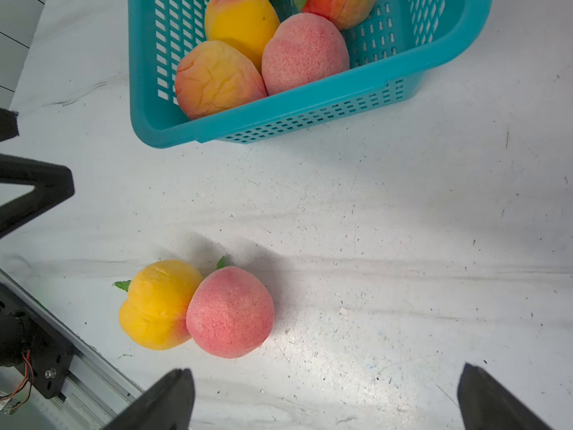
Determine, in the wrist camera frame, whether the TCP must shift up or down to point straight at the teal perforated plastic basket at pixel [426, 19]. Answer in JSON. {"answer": "up"}
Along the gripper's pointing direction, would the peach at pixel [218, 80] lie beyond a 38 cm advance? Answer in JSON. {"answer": false}
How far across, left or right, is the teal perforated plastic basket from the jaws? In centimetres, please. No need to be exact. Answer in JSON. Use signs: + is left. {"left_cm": -8}
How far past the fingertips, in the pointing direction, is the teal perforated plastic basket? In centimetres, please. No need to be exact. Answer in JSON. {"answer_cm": 21}
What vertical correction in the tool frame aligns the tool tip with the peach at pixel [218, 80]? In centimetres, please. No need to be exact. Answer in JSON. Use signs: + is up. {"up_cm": 8}
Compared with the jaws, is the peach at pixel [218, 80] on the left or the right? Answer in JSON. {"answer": "left"}
